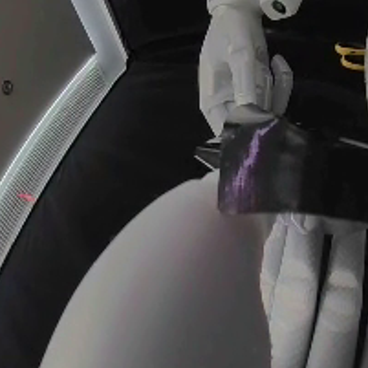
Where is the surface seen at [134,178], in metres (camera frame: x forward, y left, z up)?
(1.028, 0.204, 0.021)

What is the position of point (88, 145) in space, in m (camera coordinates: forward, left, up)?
(1.319, 0.517, 0.178)

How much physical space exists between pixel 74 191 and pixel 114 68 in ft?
2.512

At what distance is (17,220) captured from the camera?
3.983 ft

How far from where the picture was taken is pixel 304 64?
3.212 ft

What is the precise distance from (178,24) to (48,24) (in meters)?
0.727

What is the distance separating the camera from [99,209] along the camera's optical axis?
102.0cm

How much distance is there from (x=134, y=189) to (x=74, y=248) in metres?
0.321

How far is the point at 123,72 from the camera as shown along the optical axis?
1.628 meters

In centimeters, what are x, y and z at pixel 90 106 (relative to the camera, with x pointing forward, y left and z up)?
(148.4, 57.5, 39.0)

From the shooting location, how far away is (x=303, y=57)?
1.005 metres

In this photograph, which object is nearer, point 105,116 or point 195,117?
point 195,117

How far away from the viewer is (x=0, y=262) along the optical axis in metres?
1.149

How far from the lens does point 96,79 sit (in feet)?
4.895

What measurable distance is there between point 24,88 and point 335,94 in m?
1.468

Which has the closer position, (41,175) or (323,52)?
(323,52)

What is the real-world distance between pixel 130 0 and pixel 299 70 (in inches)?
40.69

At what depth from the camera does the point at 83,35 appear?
1.370 m

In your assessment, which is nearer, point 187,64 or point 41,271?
point 41,271

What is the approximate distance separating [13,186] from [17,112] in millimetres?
309

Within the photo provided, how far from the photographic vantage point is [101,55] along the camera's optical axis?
1.494m
